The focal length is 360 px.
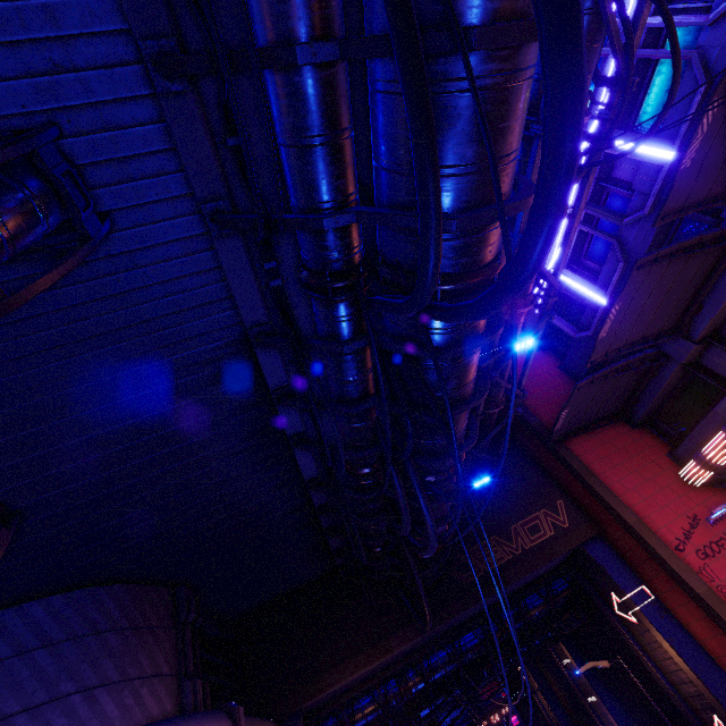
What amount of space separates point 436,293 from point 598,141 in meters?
6.54

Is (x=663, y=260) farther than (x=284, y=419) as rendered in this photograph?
Yes

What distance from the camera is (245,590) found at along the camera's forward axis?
12.8 meters

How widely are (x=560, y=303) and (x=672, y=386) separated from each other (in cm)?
601

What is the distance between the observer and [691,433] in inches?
562

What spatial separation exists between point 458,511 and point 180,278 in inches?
219

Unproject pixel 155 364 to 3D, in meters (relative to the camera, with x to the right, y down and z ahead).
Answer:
(-3.45, 0.03, 6.04)

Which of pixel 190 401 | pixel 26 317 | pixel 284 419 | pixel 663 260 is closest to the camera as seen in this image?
pixel 26 317

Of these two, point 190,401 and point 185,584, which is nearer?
point 190,401

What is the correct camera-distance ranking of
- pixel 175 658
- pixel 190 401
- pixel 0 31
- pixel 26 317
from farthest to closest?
pixel 175 658 > pixel 190 401 > pixel 26 317 > pixel 0 31

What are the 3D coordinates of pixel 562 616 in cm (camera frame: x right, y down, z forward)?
(934, 1190, 1703)

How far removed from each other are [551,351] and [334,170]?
64.7 ft

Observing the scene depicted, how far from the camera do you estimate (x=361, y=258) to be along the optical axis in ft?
16.5

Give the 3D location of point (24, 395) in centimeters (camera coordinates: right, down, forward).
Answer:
(-511, 49, 548)

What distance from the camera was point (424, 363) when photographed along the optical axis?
5.74 metres

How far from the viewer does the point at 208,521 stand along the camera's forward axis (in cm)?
935

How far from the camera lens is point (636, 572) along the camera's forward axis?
14.2 meters

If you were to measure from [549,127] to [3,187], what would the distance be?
435 centimetres

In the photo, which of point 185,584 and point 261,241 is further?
point 185,584

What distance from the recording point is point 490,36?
291cm

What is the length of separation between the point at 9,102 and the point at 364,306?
168 inches

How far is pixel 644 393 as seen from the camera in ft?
50.9

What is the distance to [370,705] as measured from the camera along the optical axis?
48.6ft
